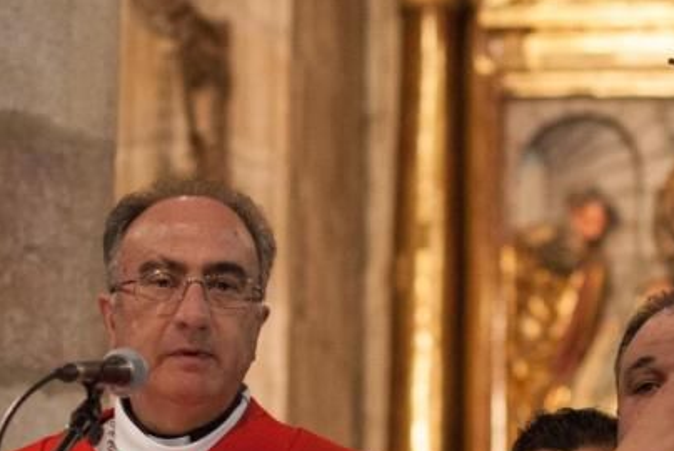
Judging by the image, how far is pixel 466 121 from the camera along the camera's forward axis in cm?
2560

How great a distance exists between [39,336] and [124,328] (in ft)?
14.3

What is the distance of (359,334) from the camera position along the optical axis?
84.2 ft

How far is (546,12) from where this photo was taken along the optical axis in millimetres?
25469

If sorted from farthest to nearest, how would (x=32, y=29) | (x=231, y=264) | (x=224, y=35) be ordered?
(x=224, y=35), (x=32, y=29), (x=231, y=264)

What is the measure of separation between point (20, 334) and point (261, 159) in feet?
21.5

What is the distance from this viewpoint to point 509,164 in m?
25.5

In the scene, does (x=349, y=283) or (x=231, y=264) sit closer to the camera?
(x=231, y=264)

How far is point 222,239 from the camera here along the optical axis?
12.0 m

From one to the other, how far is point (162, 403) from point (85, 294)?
447 cm

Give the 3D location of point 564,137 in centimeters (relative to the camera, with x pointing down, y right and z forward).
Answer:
(-35, 91, 2558)

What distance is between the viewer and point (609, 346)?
2524cm

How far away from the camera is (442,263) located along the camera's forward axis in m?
25.3

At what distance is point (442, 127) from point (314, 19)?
3.89 ft

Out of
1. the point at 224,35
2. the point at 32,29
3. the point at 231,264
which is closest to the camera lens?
the point at 231,264

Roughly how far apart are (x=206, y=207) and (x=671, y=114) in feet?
43.9

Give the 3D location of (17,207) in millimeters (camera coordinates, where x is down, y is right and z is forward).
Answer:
(-45, -820, 16449)

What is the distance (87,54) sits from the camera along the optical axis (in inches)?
661

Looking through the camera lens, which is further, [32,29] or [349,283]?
[349,283]

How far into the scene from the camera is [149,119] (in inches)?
881

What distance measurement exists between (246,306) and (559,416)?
203 cm

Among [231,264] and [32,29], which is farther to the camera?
[32,29]

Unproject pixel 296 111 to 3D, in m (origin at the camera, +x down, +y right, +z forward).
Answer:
(-0.42, -0.15, 23.65)
